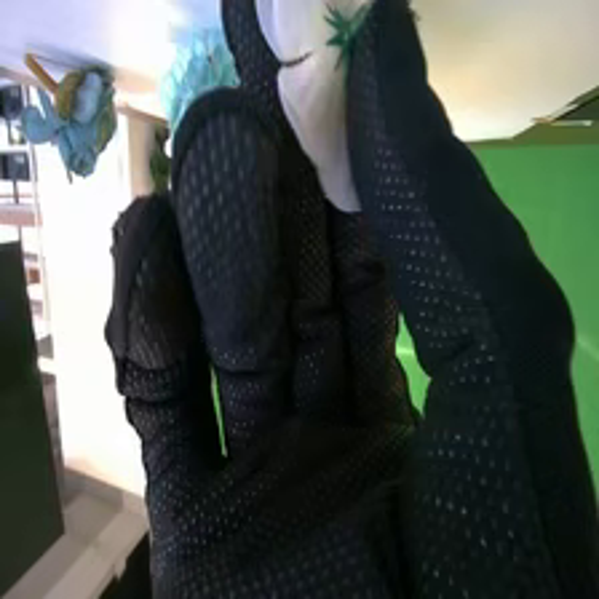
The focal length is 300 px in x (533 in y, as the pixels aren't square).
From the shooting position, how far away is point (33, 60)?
0.465 feet

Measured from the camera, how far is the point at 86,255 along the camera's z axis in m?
2.618

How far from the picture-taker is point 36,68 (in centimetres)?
14.2

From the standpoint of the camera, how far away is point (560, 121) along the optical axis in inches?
9.29

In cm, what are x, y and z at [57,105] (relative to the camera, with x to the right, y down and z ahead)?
(-11.5, -5.0, 14.0)

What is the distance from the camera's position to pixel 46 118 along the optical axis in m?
0.144

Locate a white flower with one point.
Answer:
[316, 113]

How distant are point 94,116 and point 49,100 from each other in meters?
0.021

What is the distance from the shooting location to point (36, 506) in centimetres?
58.5

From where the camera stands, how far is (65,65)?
0.149 m

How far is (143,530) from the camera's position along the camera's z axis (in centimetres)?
281.8

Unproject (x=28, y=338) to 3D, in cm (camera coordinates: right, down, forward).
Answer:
(-52.4, 4.4, 57.2)
